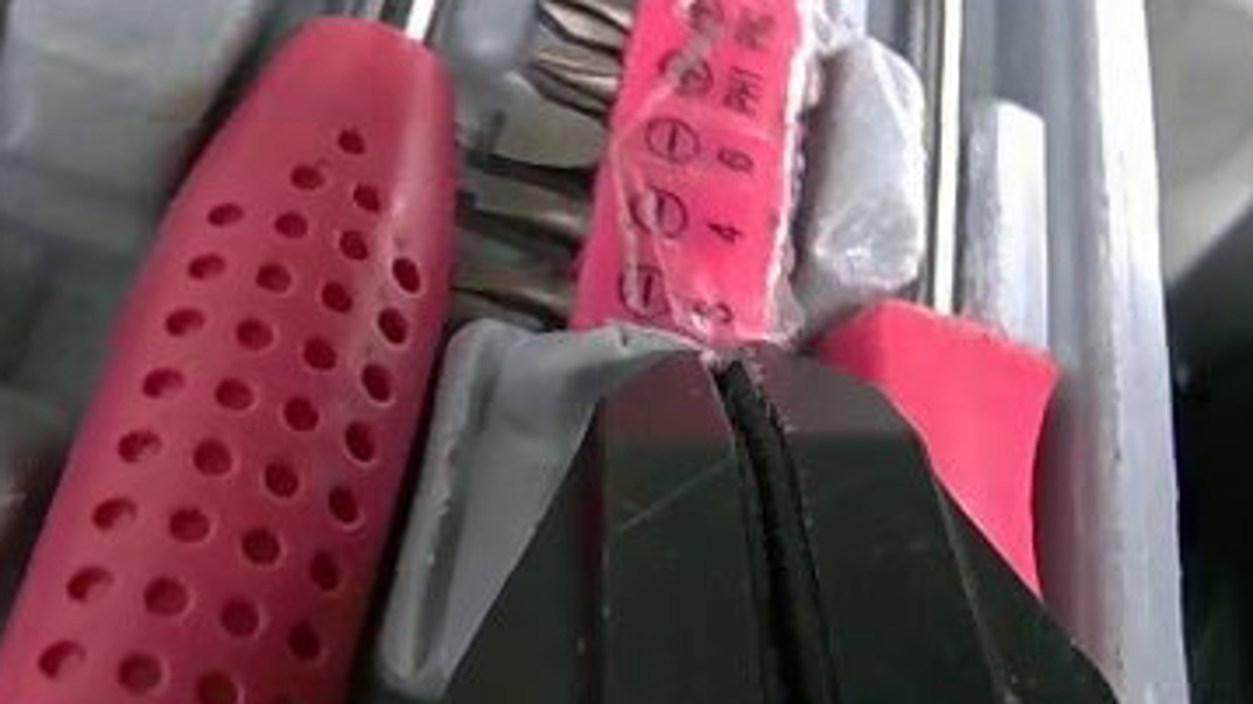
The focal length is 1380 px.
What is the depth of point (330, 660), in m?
0.089
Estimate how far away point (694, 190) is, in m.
0.117
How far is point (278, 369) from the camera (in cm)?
9.2
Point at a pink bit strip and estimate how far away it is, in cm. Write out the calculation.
Pixel: (701, 134)
Endpoints: (610, 113), (800, 144)
Apparent span = √((800 - 610)² + (144 - 113)²) = 193 px
Physical span ≈ 1.7 cm
Distance = focal length × physical span / apparent span = 1380 × 1.7 / 193 = 12.2 cm
